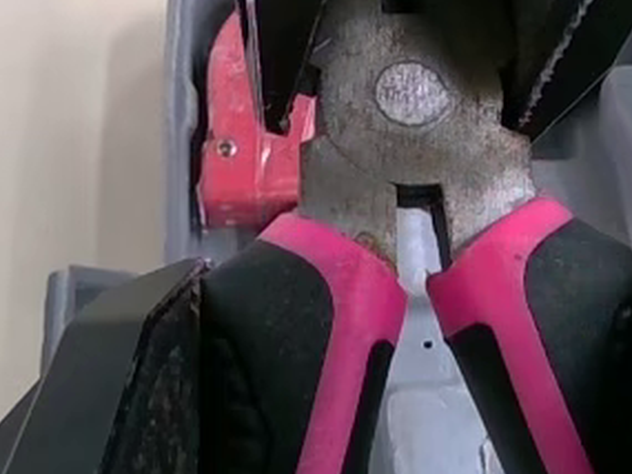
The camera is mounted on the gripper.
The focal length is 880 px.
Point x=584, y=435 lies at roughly 8 cm from the camera.
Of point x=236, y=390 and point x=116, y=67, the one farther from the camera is point x=116, y=67.
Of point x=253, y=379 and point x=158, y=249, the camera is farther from point x=158, y=249.
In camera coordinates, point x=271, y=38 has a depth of 9 cm.
